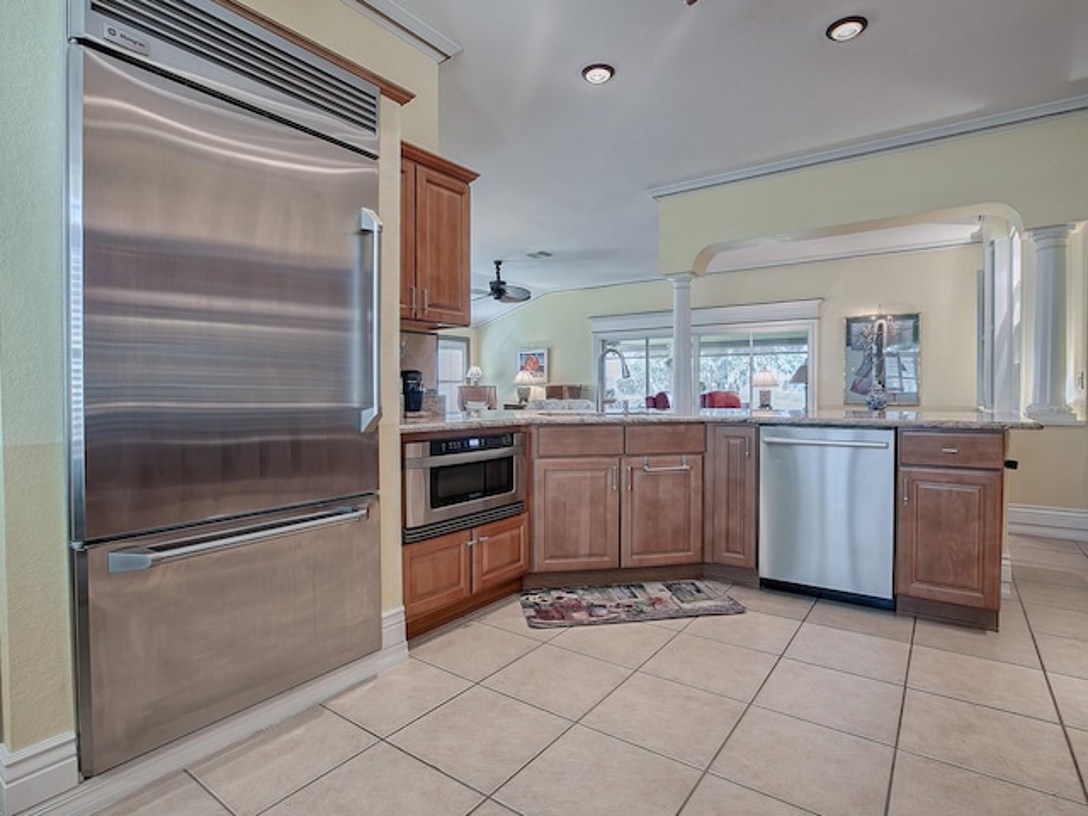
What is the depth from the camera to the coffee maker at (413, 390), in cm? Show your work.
Opposite edges: (411, 369), (414, 412)
Actual size across the line of sight ≈ 22.6 cm
Size in the image = √((414 - 411)² + (412 - 369)²) = 43 px
Focal length ≈ 570 px
Distance from the camera = focal length × actual size / size in the image = 570 × 22.6 / 43 = 299.6 cm
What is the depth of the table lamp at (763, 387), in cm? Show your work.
Opposite edges: (761, 370), (771, 410)
Actual size across the line of sight ≈ 38.3 cm
Size in the image = √((771 - 761)² + (410 - 370)²) = 41 px
Distance from the camera = focal length × actual size / size in the image = 570 × 38.3 / 41 = 532.5 cm
